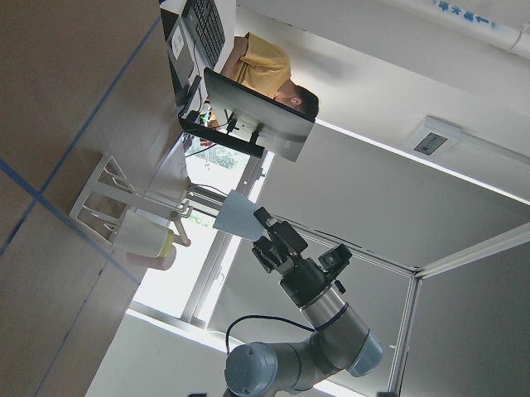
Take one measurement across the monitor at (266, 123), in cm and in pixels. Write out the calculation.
Physical size: about 31.3 cm
Endpoints: (208, 96), (304, 141)
Apparent size = sqrt((304 - 208)^2 + (141 - 96)^2) = 106 px
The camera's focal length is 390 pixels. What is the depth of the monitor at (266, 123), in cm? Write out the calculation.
Depth = focal length * physical size / apparent size = 390 * 31.3 / 106 = 115.2 cm
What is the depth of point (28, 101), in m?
0.47
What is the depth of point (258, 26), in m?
2.31
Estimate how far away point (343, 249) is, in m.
0.67
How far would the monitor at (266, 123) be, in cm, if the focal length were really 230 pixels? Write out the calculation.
Depth = focal length * physical size / apparent size = 230 * 31.3 / 106 = 67.9 cm
